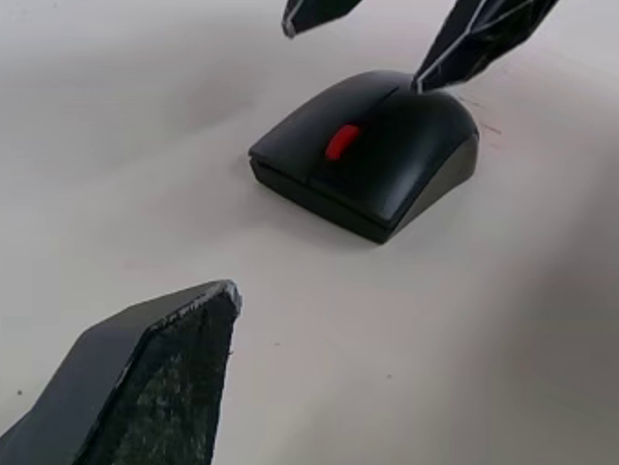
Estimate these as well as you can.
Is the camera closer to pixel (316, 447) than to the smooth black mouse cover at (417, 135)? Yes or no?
yes

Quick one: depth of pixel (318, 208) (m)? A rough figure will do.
It's about 0.24m away.

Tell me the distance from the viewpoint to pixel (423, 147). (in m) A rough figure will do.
Roughly 0.25m.

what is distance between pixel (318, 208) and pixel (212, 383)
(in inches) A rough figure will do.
Approximately 6in.

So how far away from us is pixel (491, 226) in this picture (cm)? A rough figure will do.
Somewhere near 26cm.

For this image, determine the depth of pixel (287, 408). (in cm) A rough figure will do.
Roughly 17cm.

